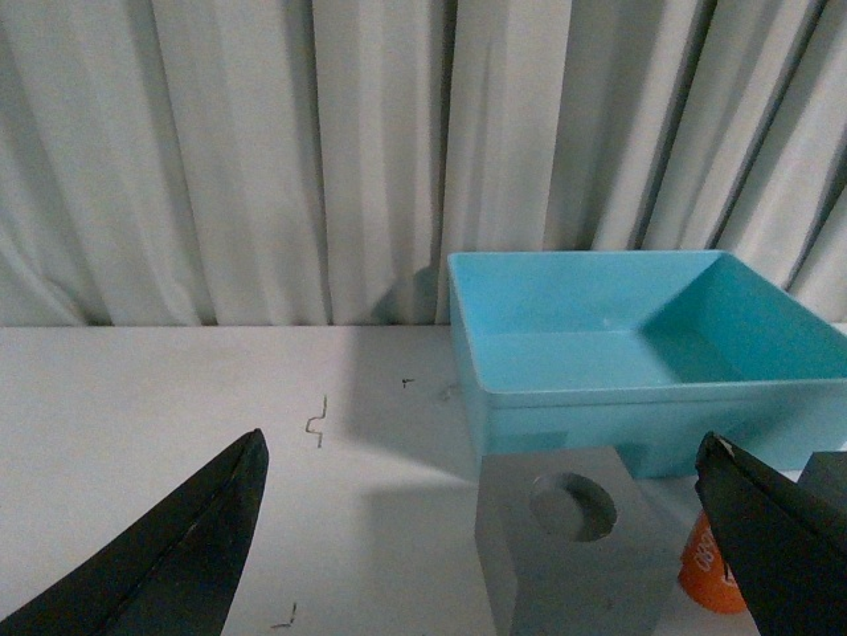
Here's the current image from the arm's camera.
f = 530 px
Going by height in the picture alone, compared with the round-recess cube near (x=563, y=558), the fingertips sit higher.
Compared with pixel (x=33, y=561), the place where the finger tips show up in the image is higher.
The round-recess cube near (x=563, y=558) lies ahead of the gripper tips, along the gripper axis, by 0.10 metres.
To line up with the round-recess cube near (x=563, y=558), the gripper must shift right.
